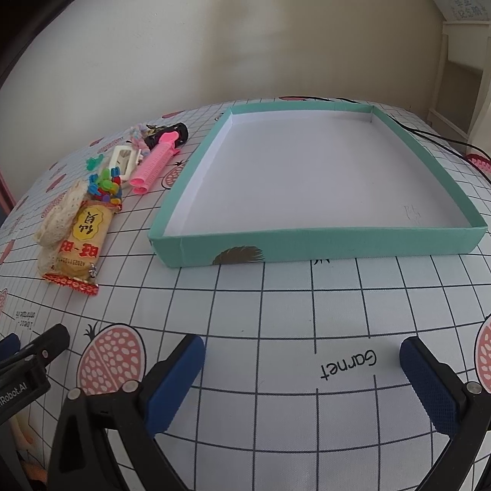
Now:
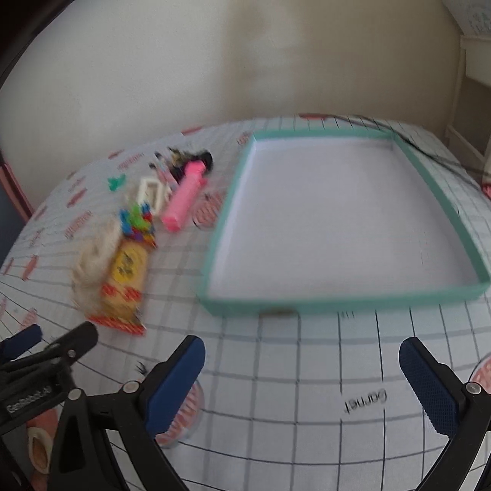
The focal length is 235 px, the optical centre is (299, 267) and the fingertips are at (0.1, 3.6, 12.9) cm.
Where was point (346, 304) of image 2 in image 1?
[319, 238]
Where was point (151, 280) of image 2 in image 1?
[113, 241]
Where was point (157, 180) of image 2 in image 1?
[130, 148]
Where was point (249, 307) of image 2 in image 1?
[203, 246]
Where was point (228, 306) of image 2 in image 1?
[179, 243]
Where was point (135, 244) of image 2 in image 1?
[101, 205]
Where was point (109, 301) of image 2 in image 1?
[65, 258]
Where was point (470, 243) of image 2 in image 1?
[458, 191]
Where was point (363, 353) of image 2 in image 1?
[342, 305]
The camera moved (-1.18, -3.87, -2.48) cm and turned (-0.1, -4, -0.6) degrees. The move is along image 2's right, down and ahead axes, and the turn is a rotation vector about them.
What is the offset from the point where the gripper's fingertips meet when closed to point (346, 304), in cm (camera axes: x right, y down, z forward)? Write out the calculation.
In image 1: (319, 238)
Lens distortion: small
Without the rotation = (319, 238) rotated by (0.1, 4, 0.6) degrees = (336, 238)
Disparity in y = 238 - 304 = -66 px
Pixels from centre = 238 - 267 = -29 px
Depth = (focal length * move down - pixels from centre * move ahead) / disparity = (235 * (-3.87) - (-29) * (-2.48)) / (-66) = (-909.45 - 71.92) / (-66) = -981.37 / (-66) = 14.9 cm
Right of the camera = (x - centre x) * depth / focal length = (346 - 299) * 14.9 / 235 = 3.0 cm
Down from the camera = (y - centre y) * depth / focal length = (304 - 267) * 14.9 / 235 = 2.3 cm
From the fingertips = (right, down, depth) - fingertips = (3.0, 2.3, 14.9) - (0.1, 3.6, 12.9) = (2.9, -1.3, 2.0) cm
Between the fingers? no
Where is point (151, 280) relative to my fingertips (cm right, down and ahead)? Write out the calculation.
In image 1: (113, 241)
Lens distortion: too large to triangulate
Estimated depth: about 19.9 cm
Right of the camera: about -14.6 cm
Down from the camera: about 1.2 cm
From the fingertips = (right, down, depth) - fingertips = (-14.6, 1.2, 19.9) - (0.1, 3.6, 12.9) = (-14.7, -2.4, 7.0) cm
Between the fingers? no
